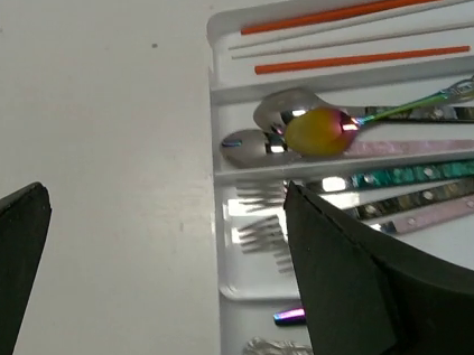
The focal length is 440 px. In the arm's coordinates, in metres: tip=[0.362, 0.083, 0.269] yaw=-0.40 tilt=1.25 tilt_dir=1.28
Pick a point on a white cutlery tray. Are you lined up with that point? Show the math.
White cutlery tray: pixel (219, 25)
Spot straight below the gripper: (262, 261)
Gap right in the image ≈ -0.029 m
Gap up in the image ≈ 0.227 m
Image right, in the arm's axes = (cos(yaw), sin(yaw)) = (cos(-0.40), sin(-0.40)) = (0.921, -0.389)
Image up, in the arm's axes = (-sin(yaw), cos(yaw)) = (0.389, 0.921)
Move = gap right × image right + gap up × image up = -0.029 × (0.921, -0.389) + 0.227 × (0.389, 0.921) = (0.062, 0.220) m
Target = tip + move = (0.362, 0.083) + (0.062, 0.220) = (0.424, 0.303) m
Length of the move = √(0.062² + 0.220²) = 0.229 m
Lined up (within 0.02 m)? 0.229 ≥ 0.02, so no
